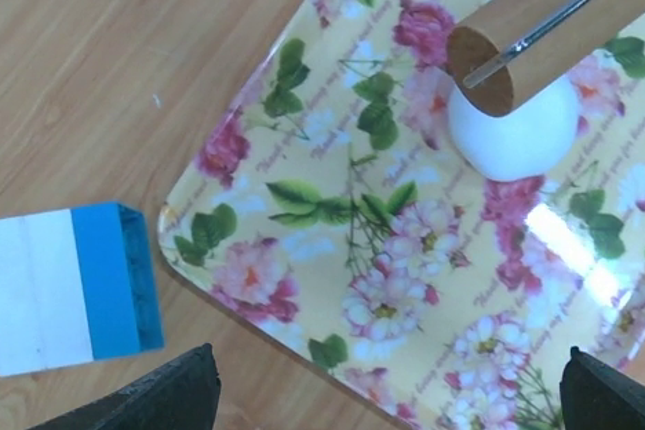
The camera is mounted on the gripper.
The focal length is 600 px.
1. Does a push to the right in the image carry the white-and-blue block located at 65,265 away from or toward the white dough?
toward
2. If the robot pushed the white-and-blue block located at 65,265 sideways toward the white dough, would it push to the left or right, as seen by the camera?
right
